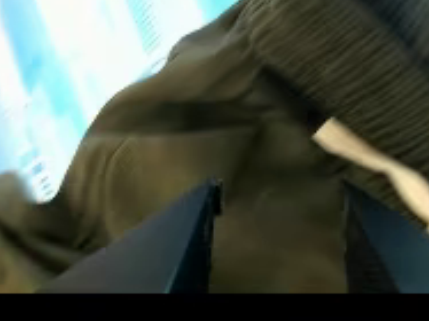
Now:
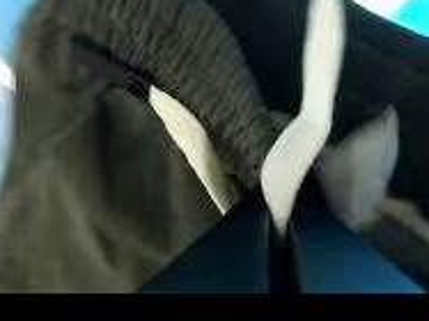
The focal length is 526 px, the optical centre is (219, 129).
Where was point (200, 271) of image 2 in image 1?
on the gripper
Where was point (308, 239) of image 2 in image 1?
on the gripper
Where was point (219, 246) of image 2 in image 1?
on the gripper
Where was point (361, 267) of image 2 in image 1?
on the gripper
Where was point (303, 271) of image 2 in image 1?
on the gripper
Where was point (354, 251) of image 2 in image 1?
on the gripper
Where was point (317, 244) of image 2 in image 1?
on the gripper
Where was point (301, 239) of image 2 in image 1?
on the gripper
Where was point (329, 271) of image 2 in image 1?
on the gripper
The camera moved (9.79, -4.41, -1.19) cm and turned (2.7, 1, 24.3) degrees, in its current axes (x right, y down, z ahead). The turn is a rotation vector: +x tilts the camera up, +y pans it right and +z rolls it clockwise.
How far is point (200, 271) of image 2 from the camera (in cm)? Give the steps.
Match in image 1: it moves with the camera, so can't triangulate
Depth ≈ 10.6 cm
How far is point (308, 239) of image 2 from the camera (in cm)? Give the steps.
Match in image 1: it moves with the camera, so can't triangulate
Depth ≈ 12.3 cm
